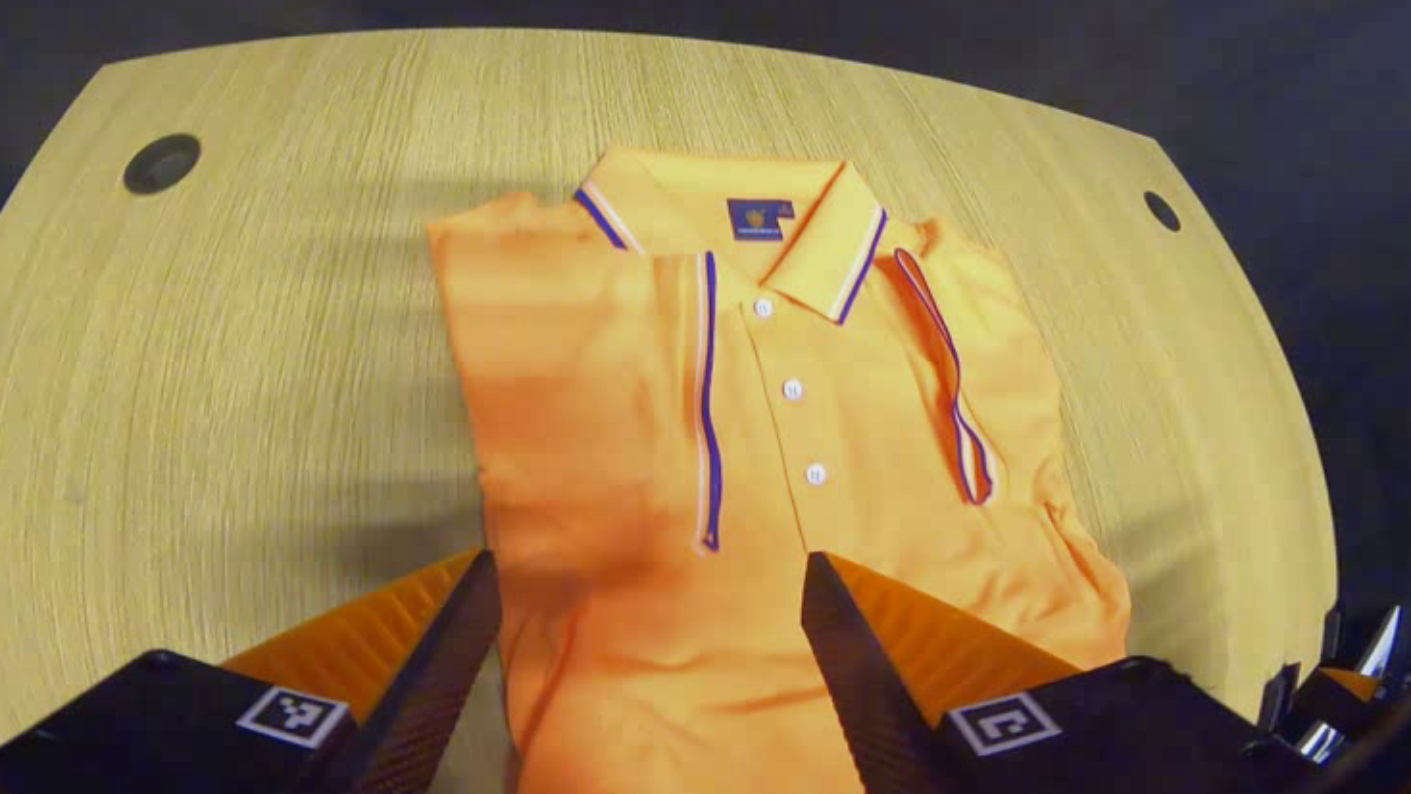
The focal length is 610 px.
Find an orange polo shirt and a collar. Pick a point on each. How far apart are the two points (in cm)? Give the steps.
Orange polo shirt: at (752, 354), depth ~ 28.2 cm
Collar: at (829, 258), depth ~ 31.8 cm
Gap in the image plane ~ 7.3 cm
Depth gap = 31.8 - 28.2 = 3.6 cm
Straight-line distance = sqrt(gap in the image plane**2 + depth gap**2) = sqrt(7.3**2 + 3.6**2) = 8.1 cm
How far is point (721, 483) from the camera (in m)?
0.25
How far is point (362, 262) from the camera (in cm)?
28.1
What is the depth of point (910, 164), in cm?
39.9
